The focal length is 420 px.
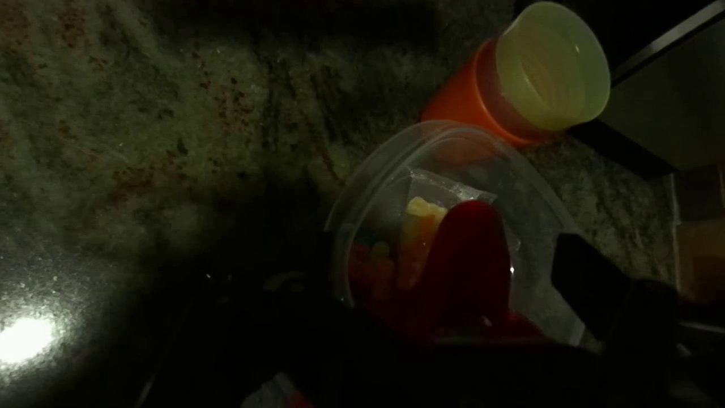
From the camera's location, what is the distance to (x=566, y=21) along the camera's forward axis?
255mm

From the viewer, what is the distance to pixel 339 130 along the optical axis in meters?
0.307

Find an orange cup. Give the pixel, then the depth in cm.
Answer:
(458,102), 27.6 cm

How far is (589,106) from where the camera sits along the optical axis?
247 mm

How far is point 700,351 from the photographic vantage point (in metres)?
0.112

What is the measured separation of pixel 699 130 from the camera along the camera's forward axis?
363 millimetres

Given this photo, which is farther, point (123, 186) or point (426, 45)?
point (426, 45)

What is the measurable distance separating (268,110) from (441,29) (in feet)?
0.602

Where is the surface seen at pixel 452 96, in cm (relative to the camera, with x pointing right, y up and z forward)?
(5.9, 7.4, 28.2)

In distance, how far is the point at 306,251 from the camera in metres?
0.279

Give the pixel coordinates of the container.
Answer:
[359,192]

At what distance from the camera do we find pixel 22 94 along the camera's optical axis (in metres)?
0.227

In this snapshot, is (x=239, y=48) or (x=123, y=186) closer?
(x=123, y=186)

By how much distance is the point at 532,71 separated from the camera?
0.250 m

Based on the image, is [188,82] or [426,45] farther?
[426,45]

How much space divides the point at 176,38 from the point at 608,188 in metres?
0.413

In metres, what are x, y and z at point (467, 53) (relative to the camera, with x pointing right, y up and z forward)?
(0.093, 0.138, 0.379)

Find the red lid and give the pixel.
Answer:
[467, 260]

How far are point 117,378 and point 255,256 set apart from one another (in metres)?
0.096

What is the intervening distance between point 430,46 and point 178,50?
20.3 cm
